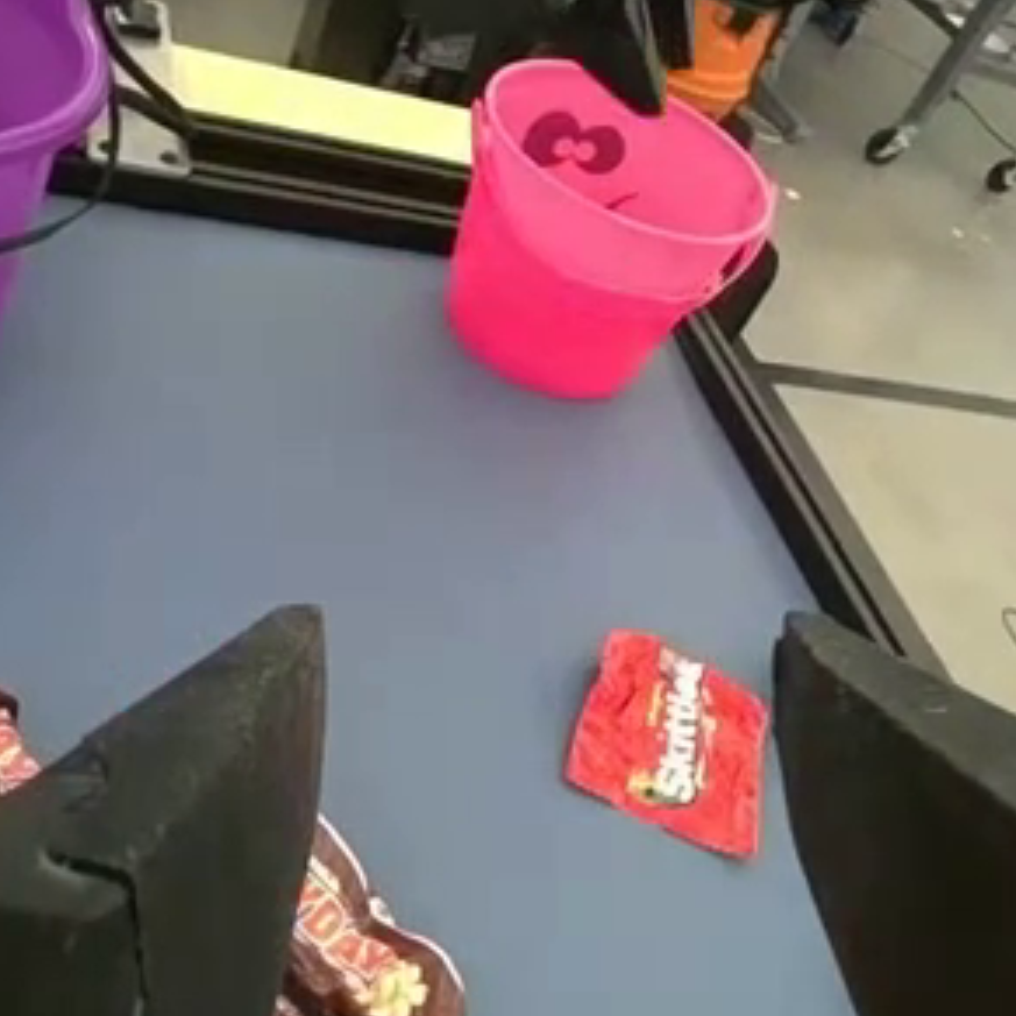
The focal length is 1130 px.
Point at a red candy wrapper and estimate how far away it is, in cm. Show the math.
Position in the image: (665, 755)
Endpoints: (587, 700), (759, 778)
Size in the image = √((759 - 587)² + (778 - 700)²) = 189 px
Real size ≈ 7.2 cm
Depth = focal length · real size / size in the image = 1130 · 7.2 / 189 = 43.0 cm
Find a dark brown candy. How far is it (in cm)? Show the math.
Position in the image: (368, 972)
Endpoints: (311, 1001), (395, 926)
Size in the image = √((395 - 311)² + (1001 - 926)²) = 113 px
Real size ≈ 3.0 cm
Depth = focal length · real size / size in the image = 1130 · 3.0 / 113 = 30.0 cm
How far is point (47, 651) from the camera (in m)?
0.366
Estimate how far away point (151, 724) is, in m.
0.076
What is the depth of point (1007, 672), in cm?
192.2
